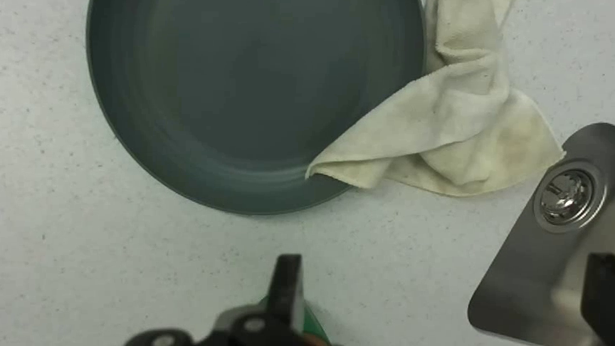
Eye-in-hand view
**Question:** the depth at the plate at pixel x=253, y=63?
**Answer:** 0.43 metres

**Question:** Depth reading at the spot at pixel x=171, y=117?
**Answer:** 0.43 metres

